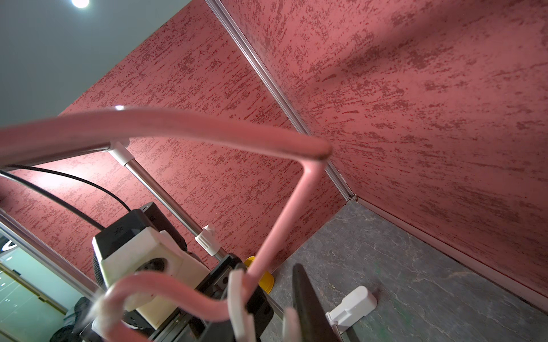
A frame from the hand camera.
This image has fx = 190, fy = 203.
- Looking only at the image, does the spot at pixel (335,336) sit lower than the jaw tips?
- yes
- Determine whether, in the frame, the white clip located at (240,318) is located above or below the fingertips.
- below
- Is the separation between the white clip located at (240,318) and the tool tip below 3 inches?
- yes
